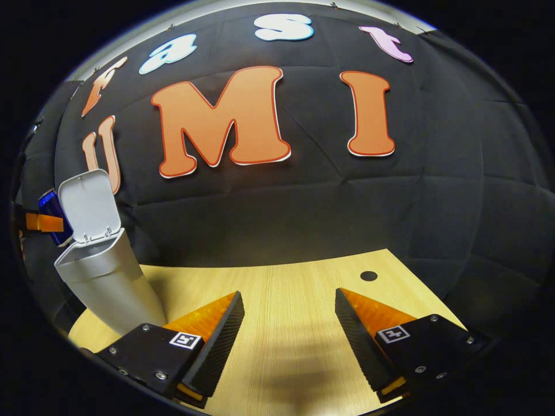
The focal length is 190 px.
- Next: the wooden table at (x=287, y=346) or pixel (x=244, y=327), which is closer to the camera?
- The wooden table at (x=287, y=346).
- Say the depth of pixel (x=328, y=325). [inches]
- 14.1 inches.
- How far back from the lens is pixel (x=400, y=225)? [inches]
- 25.0 inches.
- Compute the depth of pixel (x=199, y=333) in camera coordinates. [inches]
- 3.1 inches.
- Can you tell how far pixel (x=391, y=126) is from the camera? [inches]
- 19.0 inches.
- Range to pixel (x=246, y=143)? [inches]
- 19.6 inches.
